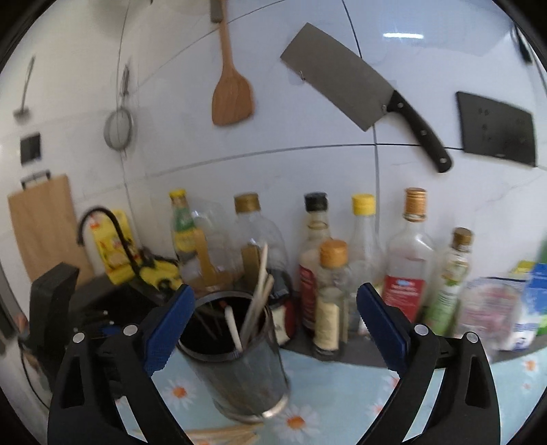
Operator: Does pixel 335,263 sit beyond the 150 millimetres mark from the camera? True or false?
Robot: True
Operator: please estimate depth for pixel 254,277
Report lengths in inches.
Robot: Approx. 10.5 inches
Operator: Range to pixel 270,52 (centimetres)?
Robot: Approx. 26.4 centimetres
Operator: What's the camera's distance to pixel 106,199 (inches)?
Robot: Approx. 22.9 inches
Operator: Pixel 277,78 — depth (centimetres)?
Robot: Approx. 28.0 centimetres
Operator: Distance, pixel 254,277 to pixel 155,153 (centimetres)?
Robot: Approx. 45.6 centimetres
